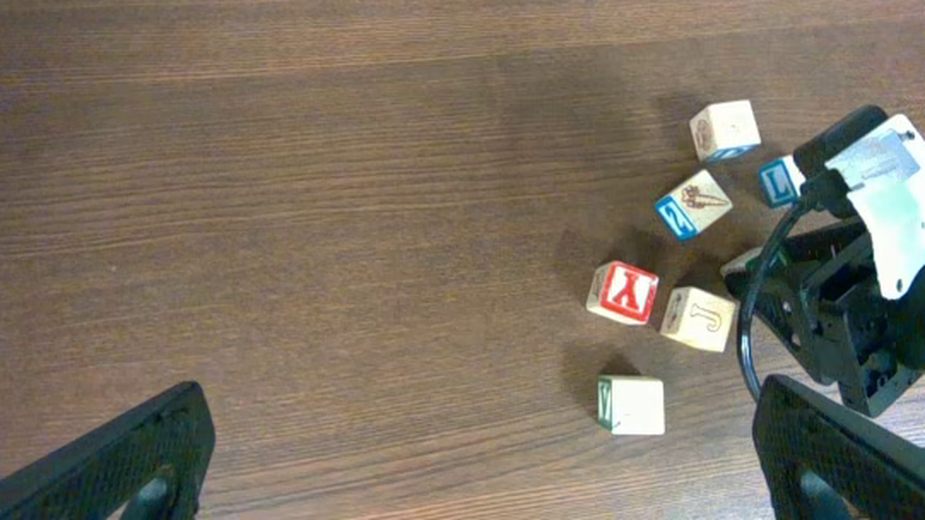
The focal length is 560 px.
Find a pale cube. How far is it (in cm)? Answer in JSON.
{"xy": [631, 394], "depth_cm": 32.0}
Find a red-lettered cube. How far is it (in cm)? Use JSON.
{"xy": [624, 286], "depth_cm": 33.2}
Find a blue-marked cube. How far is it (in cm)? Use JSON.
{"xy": [780, 175], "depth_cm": 36.5}
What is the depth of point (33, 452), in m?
0.315
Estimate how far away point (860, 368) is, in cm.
25.3
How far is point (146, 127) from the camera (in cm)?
36.2
